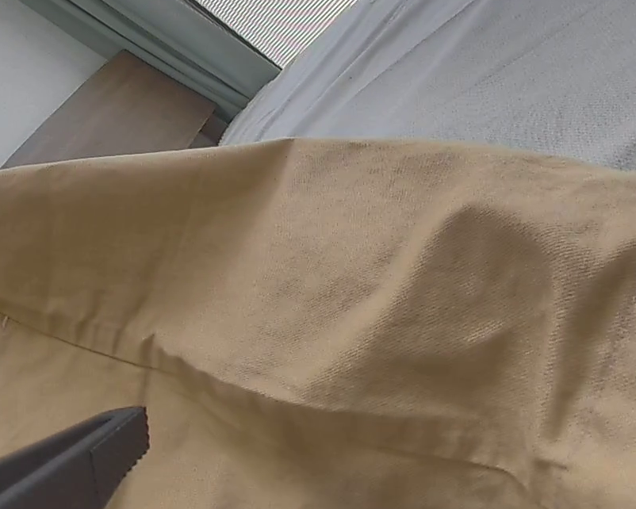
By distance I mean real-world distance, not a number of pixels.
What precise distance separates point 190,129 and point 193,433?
127.1cm

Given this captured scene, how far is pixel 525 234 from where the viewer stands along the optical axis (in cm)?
8.6

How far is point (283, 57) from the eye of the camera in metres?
1.28

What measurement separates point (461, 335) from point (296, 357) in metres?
0.04

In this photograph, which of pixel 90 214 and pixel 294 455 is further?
pixel 90 214

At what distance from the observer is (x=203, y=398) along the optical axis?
144 millimetres

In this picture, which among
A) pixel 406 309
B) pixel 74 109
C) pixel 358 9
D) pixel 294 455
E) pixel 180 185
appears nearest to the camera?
pixel 406 309

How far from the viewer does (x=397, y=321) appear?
9.2 cm

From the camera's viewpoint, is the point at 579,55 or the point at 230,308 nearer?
the point at 230,308

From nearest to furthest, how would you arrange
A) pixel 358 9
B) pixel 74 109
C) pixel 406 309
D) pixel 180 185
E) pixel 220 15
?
pixel 406 309, pixel 180 185, pixel 358 9, pixel 74 109, pixel 220 15

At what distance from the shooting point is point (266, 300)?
0.13 m

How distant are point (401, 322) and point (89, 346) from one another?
0.501ft

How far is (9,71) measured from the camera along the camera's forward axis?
1.04 metres

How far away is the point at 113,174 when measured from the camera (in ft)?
0.55

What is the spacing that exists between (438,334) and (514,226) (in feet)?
0.10

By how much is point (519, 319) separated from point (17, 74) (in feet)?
4.94

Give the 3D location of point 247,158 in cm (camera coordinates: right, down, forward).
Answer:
(-2.9, -3.9, 16.3)

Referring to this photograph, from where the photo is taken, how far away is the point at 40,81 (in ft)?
3.62

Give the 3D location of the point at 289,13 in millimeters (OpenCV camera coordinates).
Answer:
(-97, -749, 1153)

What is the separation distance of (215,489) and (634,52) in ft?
0.85

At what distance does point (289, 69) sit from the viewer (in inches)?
41.72

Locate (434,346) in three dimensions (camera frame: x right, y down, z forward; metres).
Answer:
(0.026, 0.021, 0.089)

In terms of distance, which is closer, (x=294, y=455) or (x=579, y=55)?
(x=294, y=455)
